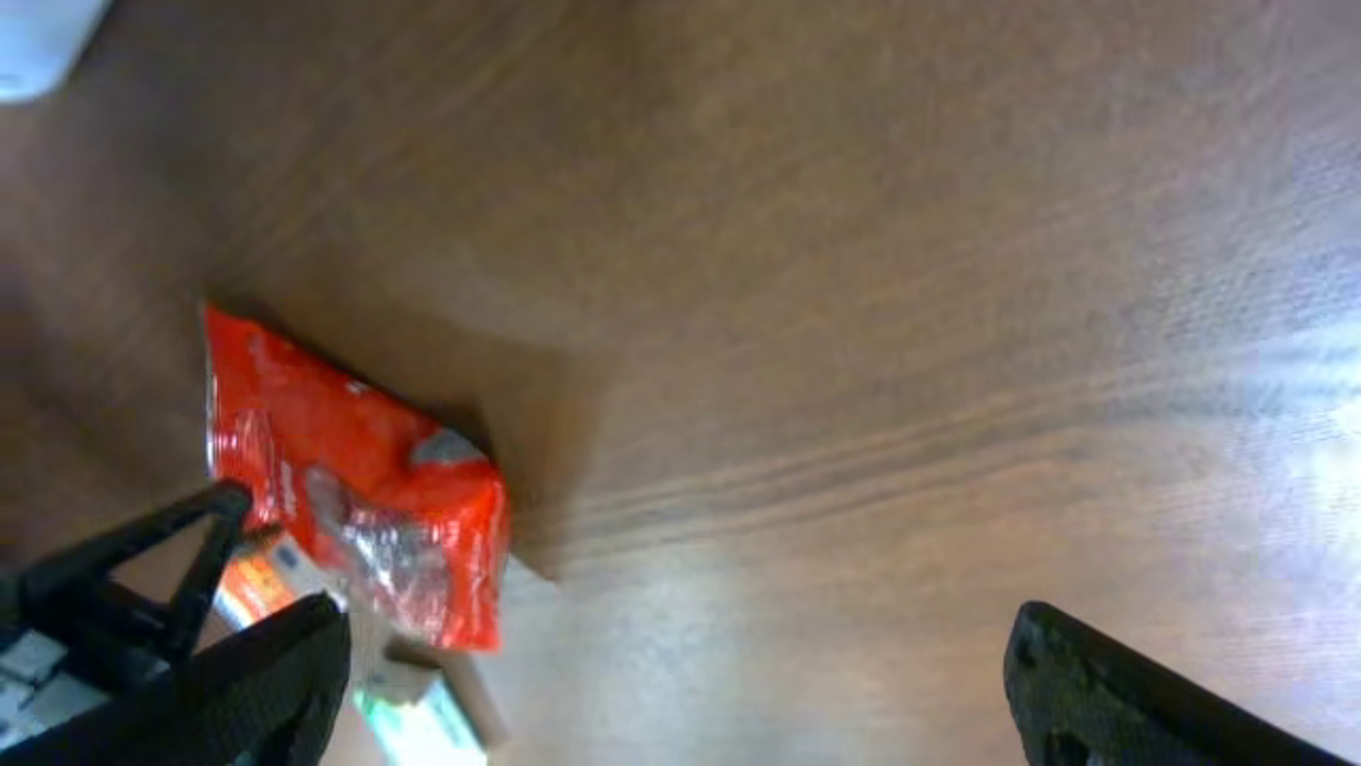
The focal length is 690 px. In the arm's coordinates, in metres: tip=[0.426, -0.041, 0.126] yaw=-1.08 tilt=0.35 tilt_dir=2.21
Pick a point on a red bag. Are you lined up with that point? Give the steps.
Red bag: pixel (375, 486)
Going straight down, the gripper lands at: (827, 307)
Gap right in the picture ~ -0.167 m
Gap up in the picture ~ -0.090 m
Picture right, in the arm's axes = (cos(yaw), sin(yaw)) = (cos(-1.08), sin(-1.08)) = (0.471, -0.882)
Picture up, in the arm's axes = (-sin(yaw), cos(yaw)) = (0.882, 0.471)
Move = gap right * picture right + gap up * picture up = -0.167 * (0.471, -0.882) + (-0.090) * (0.882, 0.471) = (-0.158, 0.105) m
Target = tip + move = (0.426, -0.041) + (-0.158, 0.105) = (0.268, 0.064) m
Distance to move = sqrt((-0.158)**2 + 0.105**2) = 0.190 m
Lined up (within 0.02 m)? 0.190 >= 0.02, so no
